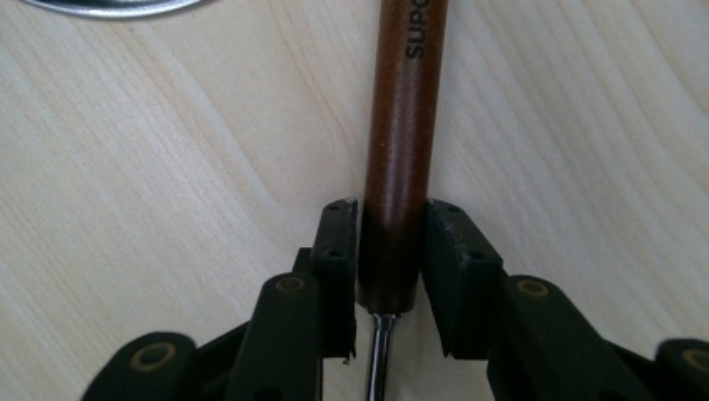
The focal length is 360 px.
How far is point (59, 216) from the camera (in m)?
0.113
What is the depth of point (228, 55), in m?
0.108
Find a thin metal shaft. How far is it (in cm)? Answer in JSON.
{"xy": [385, 321], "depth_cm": 9.2}
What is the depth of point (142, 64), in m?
0.108
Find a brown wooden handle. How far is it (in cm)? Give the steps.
Pixel: (412, 22)
Edges: (370, 152), (430, 158)
Size in the image = sqrt((430 - 370)^2 + (158 - 152)^2) = 60 px
True size: about 1.4 cm
Depth = focal length * true size / size in the image = 360 * 1.4 / 60 = 8.4 cm
